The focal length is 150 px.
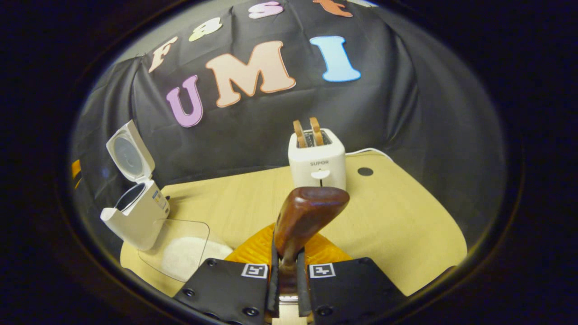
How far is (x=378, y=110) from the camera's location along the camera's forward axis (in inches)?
21.66

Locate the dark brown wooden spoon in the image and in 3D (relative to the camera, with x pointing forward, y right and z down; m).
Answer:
[306, 216], at (0.070, 0.009, 0.029)

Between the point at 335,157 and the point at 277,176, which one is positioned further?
the point at 277,176

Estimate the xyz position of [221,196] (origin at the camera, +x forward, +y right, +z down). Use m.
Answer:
(0.528, -0.269, 0.137)

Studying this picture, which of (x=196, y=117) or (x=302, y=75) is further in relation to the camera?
(x=196, y=117)

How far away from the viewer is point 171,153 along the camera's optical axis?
707mm

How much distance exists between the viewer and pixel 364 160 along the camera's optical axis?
0.560 metres

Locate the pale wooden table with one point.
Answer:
(407, 234)

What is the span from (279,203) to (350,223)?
0.225m

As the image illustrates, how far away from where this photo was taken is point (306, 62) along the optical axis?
491 mm

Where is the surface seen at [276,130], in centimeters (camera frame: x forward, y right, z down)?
(65.9, -5.9, -18.9)

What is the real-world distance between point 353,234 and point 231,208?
15.17 inches

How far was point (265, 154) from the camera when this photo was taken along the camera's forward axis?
0.723 metres

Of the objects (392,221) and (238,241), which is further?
(238,241)

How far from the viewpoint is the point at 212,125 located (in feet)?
2.129

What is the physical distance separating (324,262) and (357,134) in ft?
2.198

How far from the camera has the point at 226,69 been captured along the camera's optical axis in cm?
50.4

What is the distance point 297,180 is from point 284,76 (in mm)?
524

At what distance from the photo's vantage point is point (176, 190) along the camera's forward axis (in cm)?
63.4
